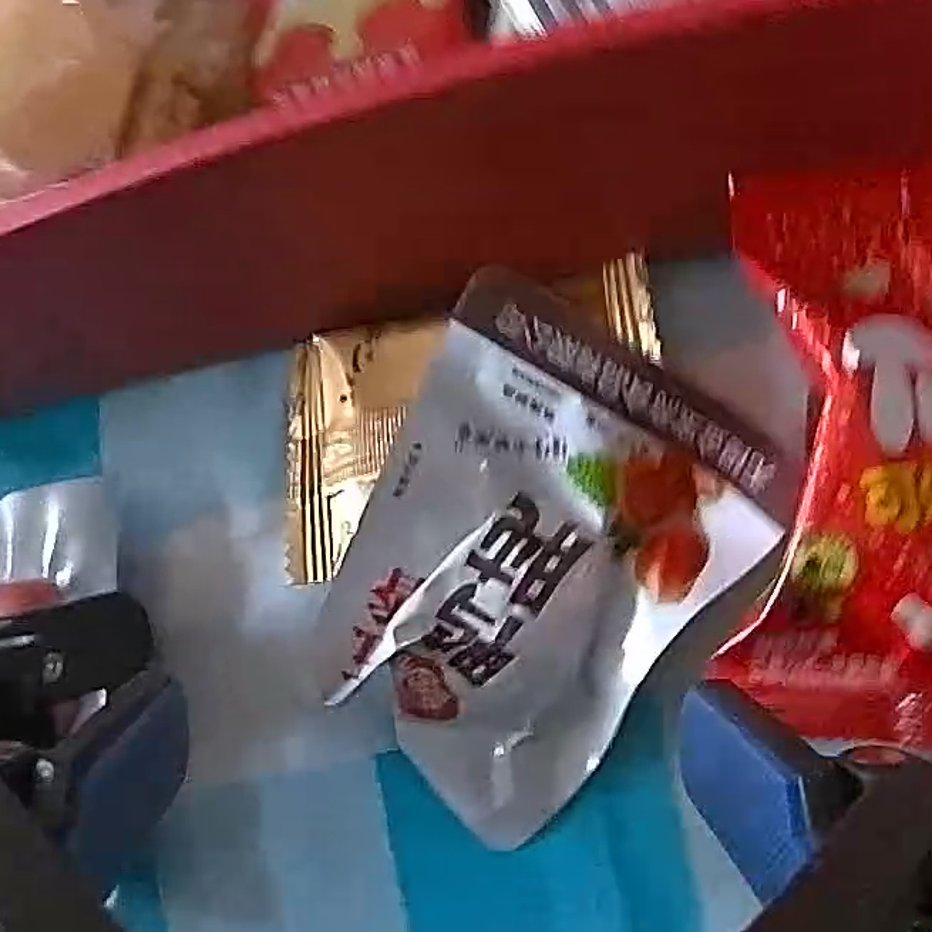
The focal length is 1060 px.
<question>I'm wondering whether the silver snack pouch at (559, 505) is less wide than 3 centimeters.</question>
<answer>no</answer>
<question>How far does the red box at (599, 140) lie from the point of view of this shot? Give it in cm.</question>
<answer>15.2 centimeters</answer>
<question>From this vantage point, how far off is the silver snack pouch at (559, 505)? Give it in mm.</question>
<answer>161 millimeters</answer>
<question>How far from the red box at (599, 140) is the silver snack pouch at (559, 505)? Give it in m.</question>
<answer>0.056 meters</answer>
